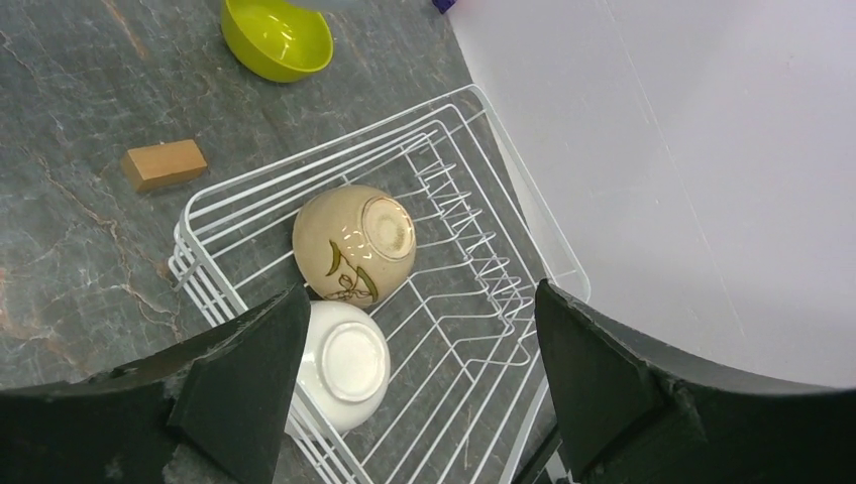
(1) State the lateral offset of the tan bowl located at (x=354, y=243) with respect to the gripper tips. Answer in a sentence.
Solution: Compared with the fingertips, the tan bowl located at (x=354, y=243) sits off to the side by 5.6 cm left.
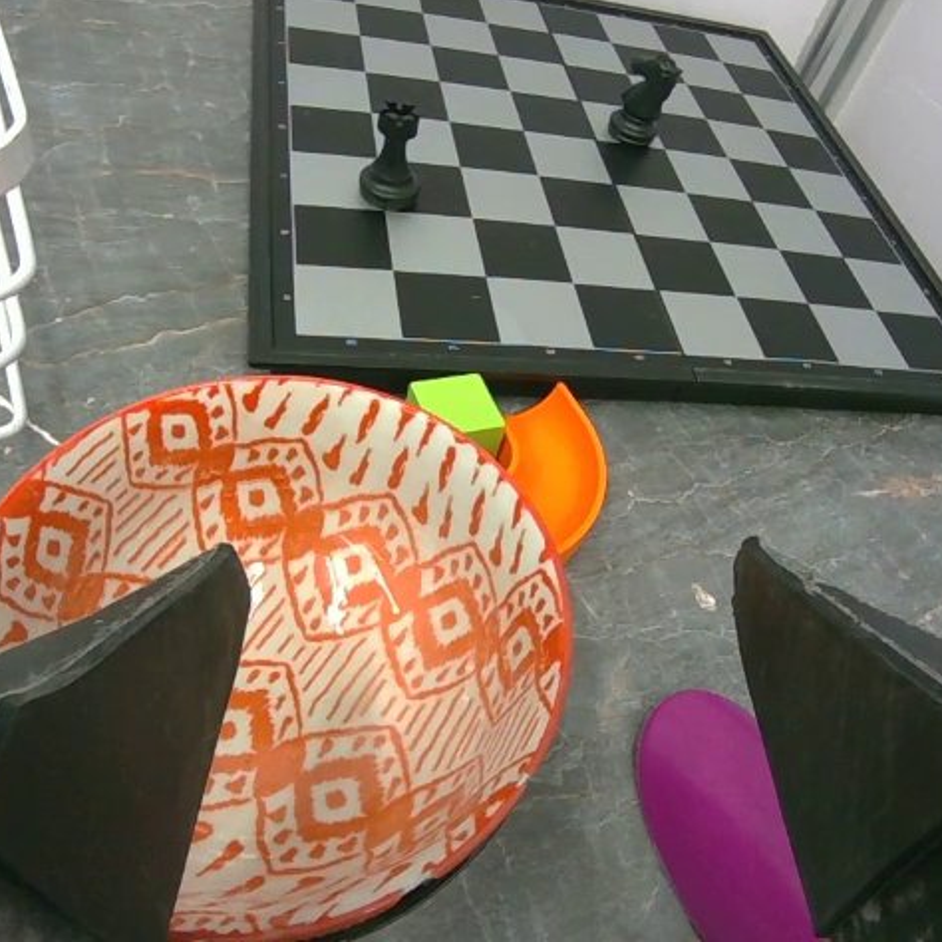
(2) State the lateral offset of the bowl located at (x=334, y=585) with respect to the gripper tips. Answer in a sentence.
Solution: Compared with the fingertips, the bowl located at (x=334, y=585) sits off to the side by 3.9 cm left.
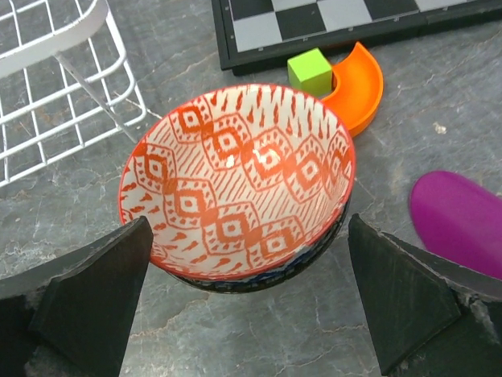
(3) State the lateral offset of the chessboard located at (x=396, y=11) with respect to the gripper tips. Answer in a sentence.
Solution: Compared with the fingertips, the chessboard located at (x=396, y=11) sits off to the side by 11.2 cm right.
